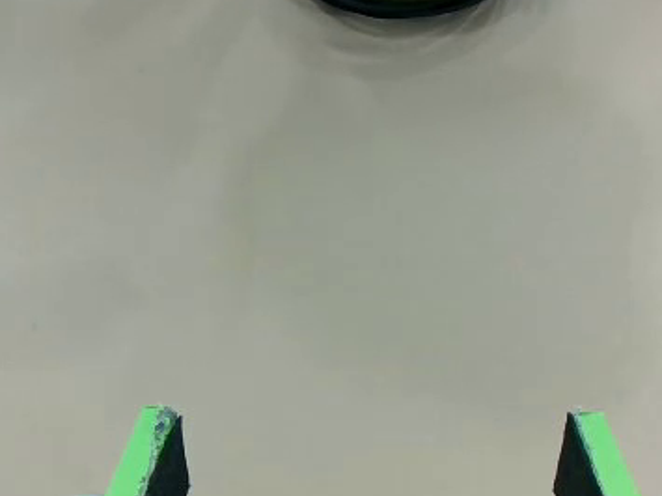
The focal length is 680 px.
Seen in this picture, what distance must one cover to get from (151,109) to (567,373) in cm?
24.7

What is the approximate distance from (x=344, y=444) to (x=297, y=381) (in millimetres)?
35

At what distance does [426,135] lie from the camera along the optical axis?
34.1 centimetres

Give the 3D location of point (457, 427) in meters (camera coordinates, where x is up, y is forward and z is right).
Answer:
(-0.082, 0.298, 0.057)

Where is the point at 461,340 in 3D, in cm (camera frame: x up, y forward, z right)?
(-4.3, 31.0, 6.1)

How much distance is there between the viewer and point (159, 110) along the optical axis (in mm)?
339

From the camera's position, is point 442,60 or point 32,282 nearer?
point 32,282

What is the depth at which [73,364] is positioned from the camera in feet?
0.979

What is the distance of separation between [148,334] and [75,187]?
0.086m

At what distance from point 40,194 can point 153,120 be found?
0.070m

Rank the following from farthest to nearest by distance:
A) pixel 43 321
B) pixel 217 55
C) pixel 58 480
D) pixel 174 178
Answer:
pixel 217 55 > pixel 174 178 > pixel 43 321 > pixel 58 480

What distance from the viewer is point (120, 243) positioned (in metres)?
0.317

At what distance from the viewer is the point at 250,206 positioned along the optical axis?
0.325 meters

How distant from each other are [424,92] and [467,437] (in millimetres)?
177

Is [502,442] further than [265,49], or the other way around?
[265,49]

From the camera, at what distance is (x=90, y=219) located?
32.0cm

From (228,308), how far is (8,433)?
12.3 cm

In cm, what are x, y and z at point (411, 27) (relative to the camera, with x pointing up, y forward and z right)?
(12.3, 36.1, 4.4)

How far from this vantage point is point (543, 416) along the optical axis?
300 millimetres

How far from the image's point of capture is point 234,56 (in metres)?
0.350

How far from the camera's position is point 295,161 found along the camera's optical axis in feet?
1.093

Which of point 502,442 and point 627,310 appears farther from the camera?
point 627,310

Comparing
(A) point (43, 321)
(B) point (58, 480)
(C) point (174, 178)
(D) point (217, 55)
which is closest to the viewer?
(B) point (58, 480)
